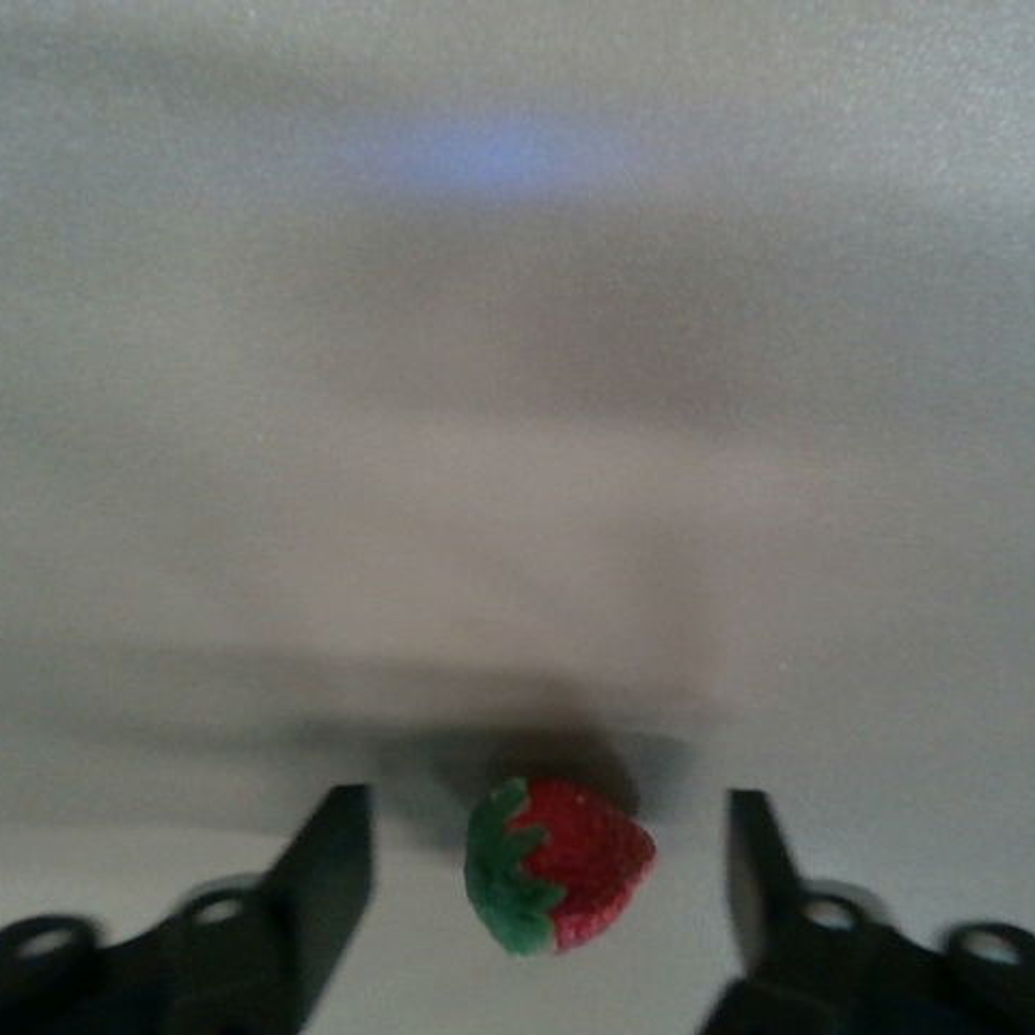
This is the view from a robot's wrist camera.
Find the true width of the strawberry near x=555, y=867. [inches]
Looks like 1.2 inches.
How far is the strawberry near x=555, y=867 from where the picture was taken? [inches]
Approximately 5.6 inches.
